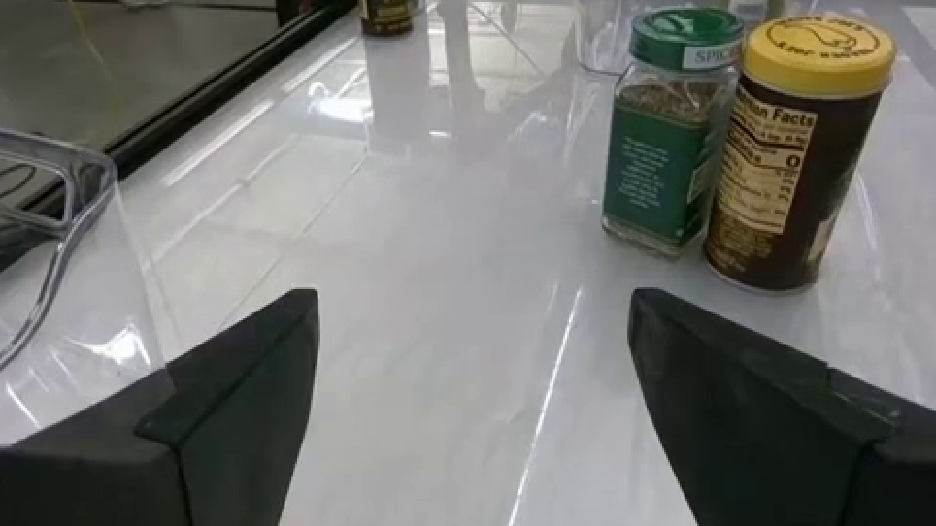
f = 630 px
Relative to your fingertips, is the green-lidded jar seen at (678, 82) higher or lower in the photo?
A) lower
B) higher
B
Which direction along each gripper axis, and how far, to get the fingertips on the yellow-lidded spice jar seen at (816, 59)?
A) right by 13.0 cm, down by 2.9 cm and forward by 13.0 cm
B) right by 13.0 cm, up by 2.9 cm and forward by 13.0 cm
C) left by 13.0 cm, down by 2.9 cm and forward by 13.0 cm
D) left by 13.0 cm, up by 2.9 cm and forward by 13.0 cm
B
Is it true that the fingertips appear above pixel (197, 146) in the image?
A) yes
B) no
B
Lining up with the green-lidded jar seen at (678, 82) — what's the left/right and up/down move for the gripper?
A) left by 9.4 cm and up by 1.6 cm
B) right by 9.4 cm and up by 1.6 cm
B
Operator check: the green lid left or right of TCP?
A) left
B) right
B
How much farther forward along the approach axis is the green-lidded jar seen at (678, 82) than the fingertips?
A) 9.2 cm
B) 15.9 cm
B
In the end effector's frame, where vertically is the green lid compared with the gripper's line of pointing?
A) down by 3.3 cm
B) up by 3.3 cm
B
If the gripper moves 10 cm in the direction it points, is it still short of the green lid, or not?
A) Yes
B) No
A
